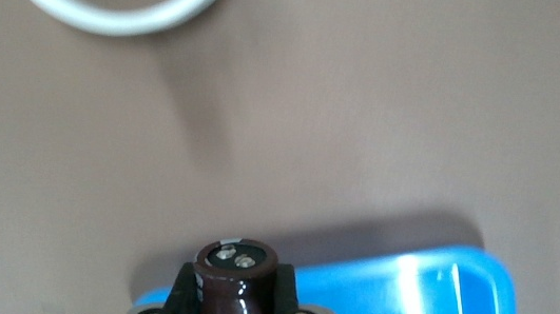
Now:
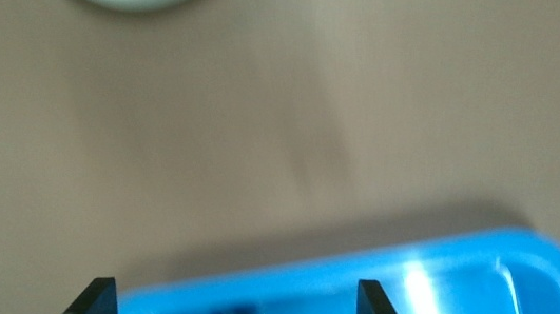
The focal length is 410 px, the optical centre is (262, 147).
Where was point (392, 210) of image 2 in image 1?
[370, 218]
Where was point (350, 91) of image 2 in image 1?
[340, 120]
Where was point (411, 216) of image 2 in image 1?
[385, 223]
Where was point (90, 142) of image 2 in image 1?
[104, 160]
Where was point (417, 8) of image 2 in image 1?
[403, 47]
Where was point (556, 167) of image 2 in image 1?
[505, 186]
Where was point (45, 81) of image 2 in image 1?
[54, 104]
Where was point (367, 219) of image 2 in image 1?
[349, 225]
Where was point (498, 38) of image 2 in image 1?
[472, 77]
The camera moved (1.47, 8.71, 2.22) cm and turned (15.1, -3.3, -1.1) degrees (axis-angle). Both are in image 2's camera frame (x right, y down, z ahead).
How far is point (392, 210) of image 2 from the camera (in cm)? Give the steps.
In image 1: (370, 218)
Lens distortion: small
With the camera's turn undone = (370, 218) rotated by (-15.1, 3.3, 1.1) degrees = (404, 343)
Parallax in y = 343 − 210 = 133 px
Pixels from centre = 343 − 147 = 196 px
Depth = (focal length × move down − pixels from centre × move ahead) ÷ parallax = (410 × 8.71 − 196 × 2.22) ÷ 133 = (3571.1 − 435.12) ÷ 133 = 3135.98 ÷ 133 = 23.6 cm
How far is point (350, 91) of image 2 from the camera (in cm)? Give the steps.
In image 1: (340, 120)
Lens distortion: small
With the camera's turn undone = (340, 120) rotated by (-15.1, 3.3, 1.1) degrees = (366, 231)
Parallax in y = 231 − 91 = 140 px
Pixels from centre = 231 − 147 = 84 px
Depth = (focal length × move down − pixels from centre × move ahead) ÷ parallax = (410 × 8.71 − 84 × 2.22) ÷ 140 = (3571.1 − 186.48) ÷ 140 = 3384.62 ÷ 140 = 24.2 cm
